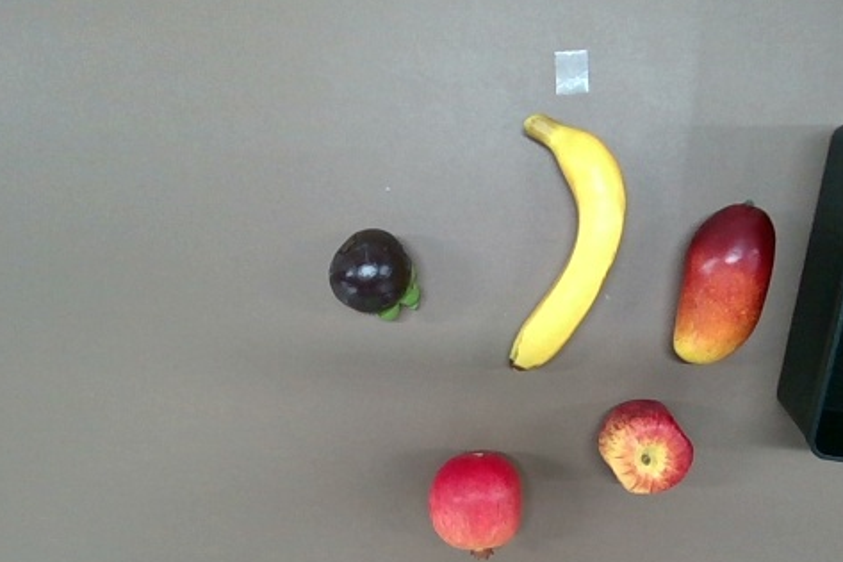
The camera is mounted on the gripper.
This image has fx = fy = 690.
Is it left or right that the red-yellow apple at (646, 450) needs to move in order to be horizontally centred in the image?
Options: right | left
left
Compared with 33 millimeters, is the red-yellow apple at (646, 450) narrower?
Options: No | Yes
No
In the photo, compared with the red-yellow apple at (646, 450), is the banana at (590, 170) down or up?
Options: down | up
up
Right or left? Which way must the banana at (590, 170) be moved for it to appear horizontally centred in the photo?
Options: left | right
left
